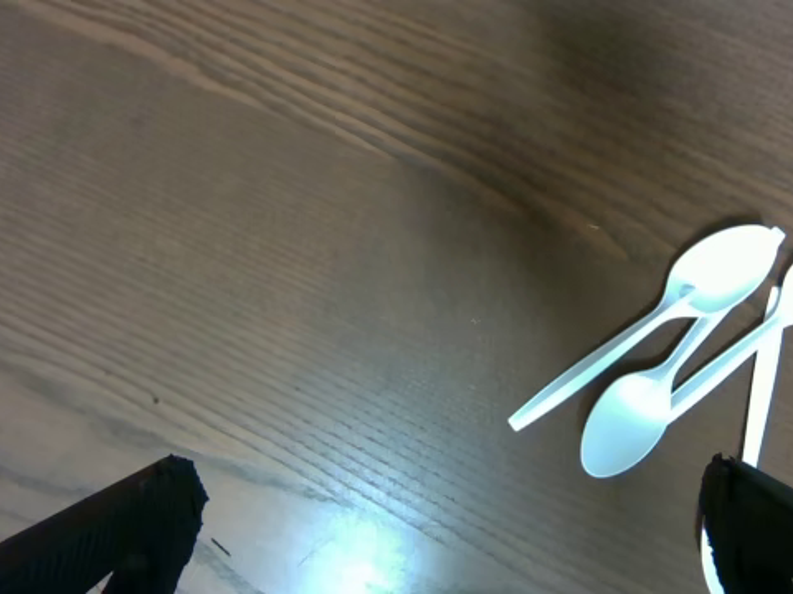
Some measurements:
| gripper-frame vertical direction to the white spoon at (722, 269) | down |
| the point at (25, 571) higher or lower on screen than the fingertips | lower |
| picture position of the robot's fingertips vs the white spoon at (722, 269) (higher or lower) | lower |
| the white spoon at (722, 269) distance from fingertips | 25.0 centimeters |
